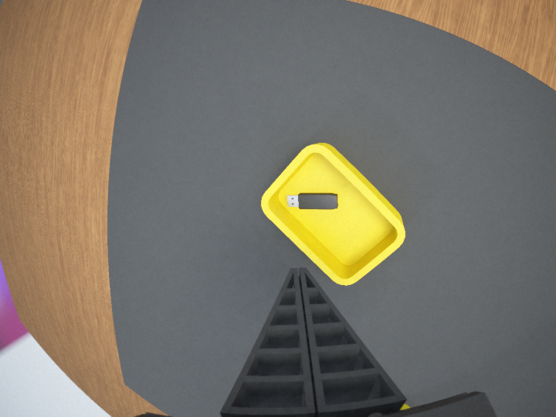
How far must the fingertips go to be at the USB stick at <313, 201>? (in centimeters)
12.3
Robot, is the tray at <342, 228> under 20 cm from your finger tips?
Yes
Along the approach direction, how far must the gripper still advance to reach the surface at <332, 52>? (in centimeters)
14.7
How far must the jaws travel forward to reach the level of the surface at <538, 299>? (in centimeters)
2.5
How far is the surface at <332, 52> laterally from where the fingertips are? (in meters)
right by 0.041
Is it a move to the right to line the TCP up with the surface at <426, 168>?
Yes
